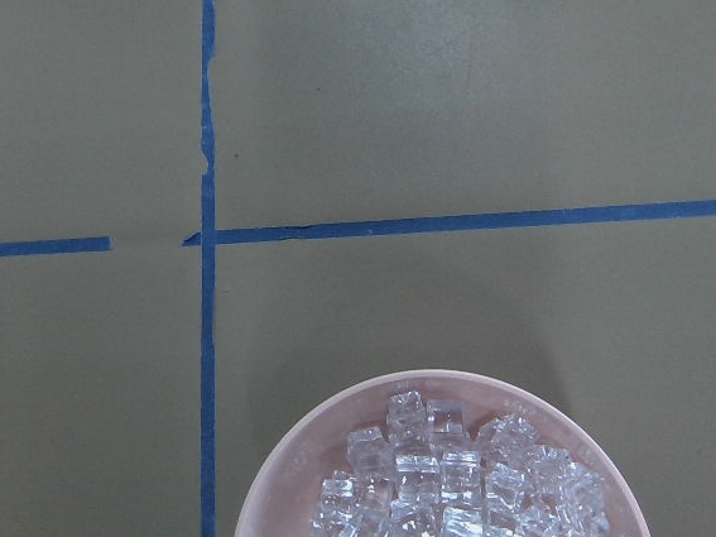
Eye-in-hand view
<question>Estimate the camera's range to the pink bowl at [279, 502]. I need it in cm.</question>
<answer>31.6 centimeters</answer>
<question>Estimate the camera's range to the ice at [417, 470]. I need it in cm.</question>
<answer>34.1 centimeters</answer>
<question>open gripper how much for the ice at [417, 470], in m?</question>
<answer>0.025 meters</answer>
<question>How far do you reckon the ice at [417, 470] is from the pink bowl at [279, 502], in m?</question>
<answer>0.081 meters</answer>
